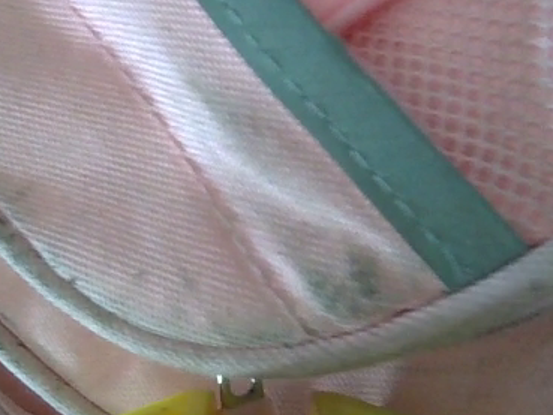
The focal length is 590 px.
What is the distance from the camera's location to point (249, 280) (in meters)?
0.087

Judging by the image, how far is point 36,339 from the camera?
113 millimetres

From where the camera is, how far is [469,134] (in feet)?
0.241

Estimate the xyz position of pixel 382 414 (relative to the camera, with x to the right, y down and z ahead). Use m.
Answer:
(0.015, 0.029, 0.083)

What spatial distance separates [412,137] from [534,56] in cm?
1.7

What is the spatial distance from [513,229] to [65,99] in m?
0.069

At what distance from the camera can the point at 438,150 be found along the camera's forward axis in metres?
0.075

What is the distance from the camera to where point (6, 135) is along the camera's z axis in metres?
0.096

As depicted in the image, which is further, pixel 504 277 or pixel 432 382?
pixel 432 382

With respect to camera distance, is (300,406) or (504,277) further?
(300,406)

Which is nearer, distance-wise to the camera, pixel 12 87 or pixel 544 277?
pixel 544 277

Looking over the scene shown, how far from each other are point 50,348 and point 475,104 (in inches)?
3.50

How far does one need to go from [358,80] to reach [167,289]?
0.042 meters

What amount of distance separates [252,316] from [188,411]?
0.63 inches

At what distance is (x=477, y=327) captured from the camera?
0.075 meters

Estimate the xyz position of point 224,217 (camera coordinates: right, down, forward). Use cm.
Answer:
(-0.8, 0.2, 8.8)

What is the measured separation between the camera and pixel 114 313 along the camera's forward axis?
93 mm

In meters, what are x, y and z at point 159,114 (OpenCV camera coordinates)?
(-0.018, -0.014, 0.088)

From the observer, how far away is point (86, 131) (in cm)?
9.2

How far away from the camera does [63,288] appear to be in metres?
0.095

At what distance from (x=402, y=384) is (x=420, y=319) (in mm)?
22
